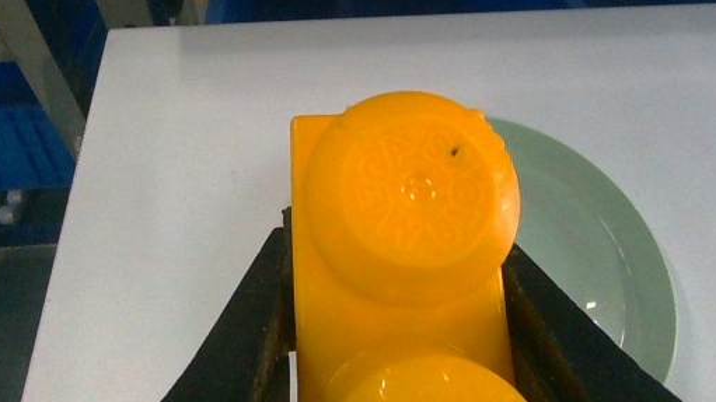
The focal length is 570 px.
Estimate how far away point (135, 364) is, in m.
0.265
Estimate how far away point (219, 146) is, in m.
0.344
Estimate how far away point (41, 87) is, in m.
0.552
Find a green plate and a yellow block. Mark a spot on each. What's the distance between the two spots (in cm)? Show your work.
Green plate: at (583, 230), depth: about 30.8 cm
Yellow block: at (407, 193), depth: about 7.3 cm
Offset in the image plane: about 13.6 cm
Depth offset = 30.8 - 7.3 = 23.5 cm
Distance = sqrt(offset in the image plane^2 + depth offset^2) = sqrt(13.6^2 + 23.5^2) = 27.2 cm
